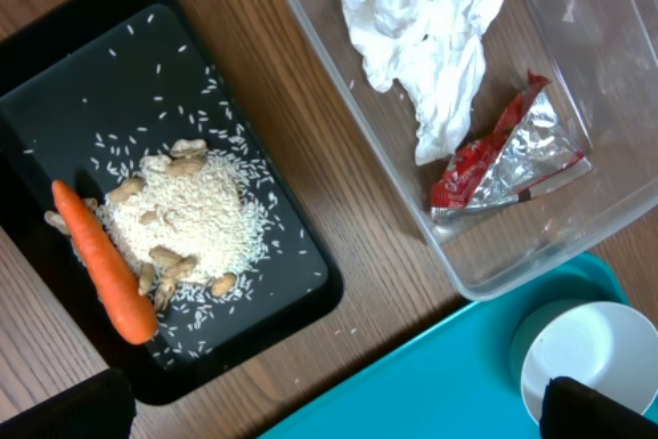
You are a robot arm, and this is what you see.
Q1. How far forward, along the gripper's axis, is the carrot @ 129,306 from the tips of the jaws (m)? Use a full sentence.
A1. In the gripper's forward direction, the gap from the tips to the carrot @ 129,306 measures 0.198 m.

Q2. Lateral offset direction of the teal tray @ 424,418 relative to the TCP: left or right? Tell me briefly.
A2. Measured against the claw, the teal tray @ 424,418 lies right.

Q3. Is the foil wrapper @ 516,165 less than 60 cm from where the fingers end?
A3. yes

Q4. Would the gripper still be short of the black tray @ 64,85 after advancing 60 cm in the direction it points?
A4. no

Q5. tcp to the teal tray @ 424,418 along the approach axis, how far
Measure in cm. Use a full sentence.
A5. Moving straight along its axis, the tool tip reaches the level of the teal tray @ 424,418 after 20.9 cm.

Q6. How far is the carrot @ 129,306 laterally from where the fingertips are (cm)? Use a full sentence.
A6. Lining my fingers up with the carrot @ 129,306 takes a sideways move of 15.8 cm to the left.

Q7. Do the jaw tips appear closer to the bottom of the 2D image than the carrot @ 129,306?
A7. Yes.

